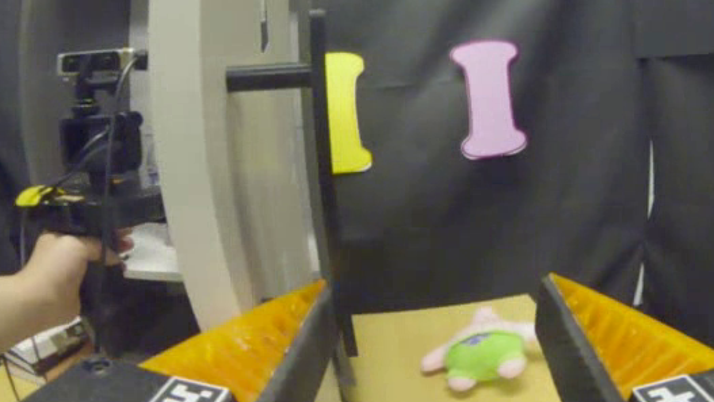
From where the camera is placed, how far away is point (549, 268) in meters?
1.01

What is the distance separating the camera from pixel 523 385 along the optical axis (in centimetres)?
65.1

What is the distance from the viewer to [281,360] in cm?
11.2

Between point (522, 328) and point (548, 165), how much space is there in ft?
1.54

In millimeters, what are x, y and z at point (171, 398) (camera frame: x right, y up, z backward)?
(-41, -50, -79)

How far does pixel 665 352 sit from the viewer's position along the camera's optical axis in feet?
0.28

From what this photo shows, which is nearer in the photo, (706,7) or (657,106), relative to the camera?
(706,7)

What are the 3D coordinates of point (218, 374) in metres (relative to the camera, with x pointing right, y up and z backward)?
(-0.037, -0.052, -0.101)

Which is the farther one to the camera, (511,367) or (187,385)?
(511,367)

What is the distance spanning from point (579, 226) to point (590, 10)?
0.62 meters

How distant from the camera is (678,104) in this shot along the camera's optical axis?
2.586 ft

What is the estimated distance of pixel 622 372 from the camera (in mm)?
84

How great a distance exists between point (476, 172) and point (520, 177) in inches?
4.32

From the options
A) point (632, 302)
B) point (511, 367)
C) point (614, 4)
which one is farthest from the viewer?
point (632, 302)

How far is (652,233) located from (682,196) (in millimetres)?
159

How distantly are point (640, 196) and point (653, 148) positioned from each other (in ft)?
0.49

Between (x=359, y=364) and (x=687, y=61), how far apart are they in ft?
3.33

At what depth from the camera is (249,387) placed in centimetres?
9.7

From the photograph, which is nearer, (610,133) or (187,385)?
(187,385)

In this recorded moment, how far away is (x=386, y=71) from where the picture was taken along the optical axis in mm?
913

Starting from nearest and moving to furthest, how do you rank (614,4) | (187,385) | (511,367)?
(187,385), (511,367), (614,4)

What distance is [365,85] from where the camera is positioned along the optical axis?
3.021 feet

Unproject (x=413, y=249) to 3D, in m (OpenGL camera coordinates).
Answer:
(0.128, -0.130, -1.000)
